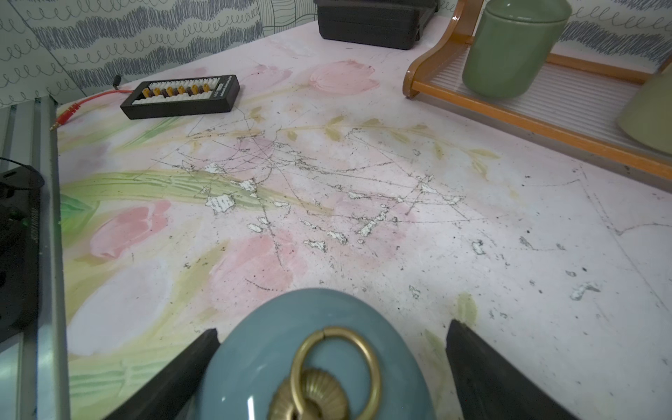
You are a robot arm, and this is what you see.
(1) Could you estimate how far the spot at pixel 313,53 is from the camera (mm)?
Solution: 429 millimeters
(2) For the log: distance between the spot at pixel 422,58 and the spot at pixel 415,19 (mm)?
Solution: 138 millimeters
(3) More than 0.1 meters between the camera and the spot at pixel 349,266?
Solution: yes
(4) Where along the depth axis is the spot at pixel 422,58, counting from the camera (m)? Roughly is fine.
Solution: 0.29 meters
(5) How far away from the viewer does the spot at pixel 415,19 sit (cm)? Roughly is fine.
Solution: 38 centimeters
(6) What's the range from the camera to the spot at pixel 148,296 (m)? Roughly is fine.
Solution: 0.17 meters
